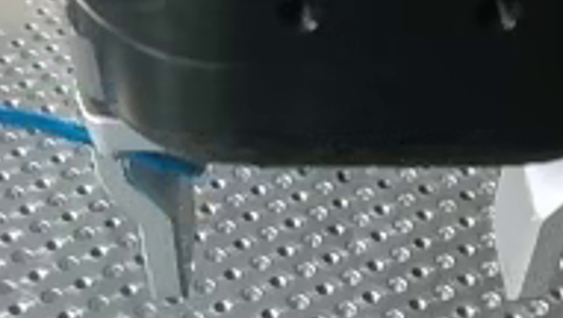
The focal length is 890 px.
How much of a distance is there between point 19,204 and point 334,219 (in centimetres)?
14.6

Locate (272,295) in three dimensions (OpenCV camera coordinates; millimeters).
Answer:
(-4, 58, 374)

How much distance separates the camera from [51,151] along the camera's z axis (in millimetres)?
447

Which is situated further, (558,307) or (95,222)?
(95,222)

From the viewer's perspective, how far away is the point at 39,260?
383mm

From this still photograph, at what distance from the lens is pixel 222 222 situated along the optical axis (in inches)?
16.22

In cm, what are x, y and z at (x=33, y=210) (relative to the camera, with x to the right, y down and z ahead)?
(-11.4, 2.4, 41.0)

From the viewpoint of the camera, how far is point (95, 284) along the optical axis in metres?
0.373

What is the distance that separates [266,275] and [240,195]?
0.056 metres

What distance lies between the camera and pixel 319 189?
437 mm

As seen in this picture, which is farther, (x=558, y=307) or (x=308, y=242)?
(x=308, y=242)

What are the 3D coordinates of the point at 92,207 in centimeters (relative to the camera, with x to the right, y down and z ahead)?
(-8.8, 2.3, 41.7)

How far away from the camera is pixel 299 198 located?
1.414 ft

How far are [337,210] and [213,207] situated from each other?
0.192 feet

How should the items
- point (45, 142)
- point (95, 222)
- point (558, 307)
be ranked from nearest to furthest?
point (558, 307)
point (95, 222)
point (45, 142)

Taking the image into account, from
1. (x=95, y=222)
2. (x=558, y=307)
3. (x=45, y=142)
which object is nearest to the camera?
(x=558, y=307)

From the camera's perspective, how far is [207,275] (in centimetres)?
38.2

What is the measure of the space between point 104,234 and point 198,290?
5.4 centimetres

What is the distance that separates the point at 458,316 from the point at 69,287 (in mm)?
163

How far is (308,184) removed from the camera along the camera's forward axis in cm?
43.8

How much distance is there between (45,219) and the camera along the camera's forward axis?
0.405 meters

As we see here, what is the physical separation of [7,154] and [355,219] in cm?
17.4
